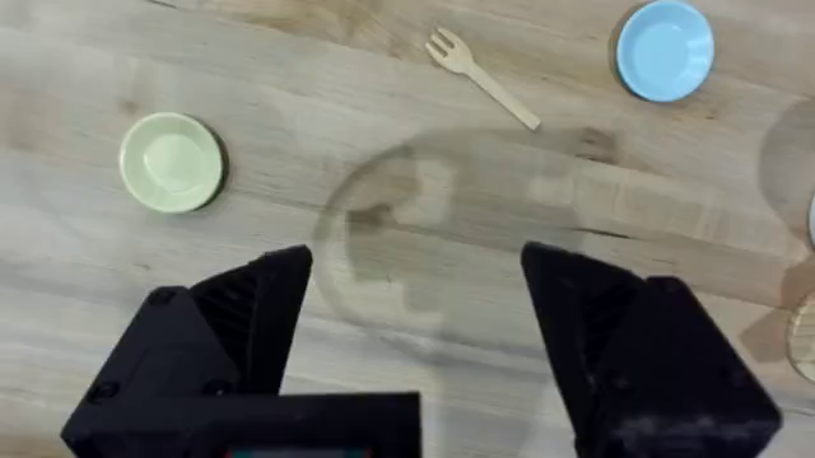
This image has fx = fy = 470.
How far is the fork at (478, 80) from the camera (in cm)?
38.3
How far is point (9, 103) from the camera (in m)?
0.370
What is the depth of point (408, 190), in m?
0.392
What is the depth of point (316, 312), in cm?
40.1
